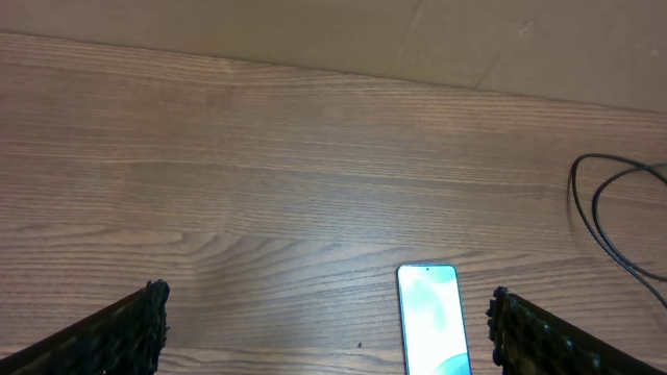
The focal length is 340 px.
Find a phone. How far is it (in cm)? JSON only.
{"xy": [431, 310], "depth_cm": 39.9}
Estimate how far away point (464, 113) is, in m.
0.513
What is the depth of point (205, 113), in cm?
45.1
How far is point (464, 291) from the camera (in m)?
0.421
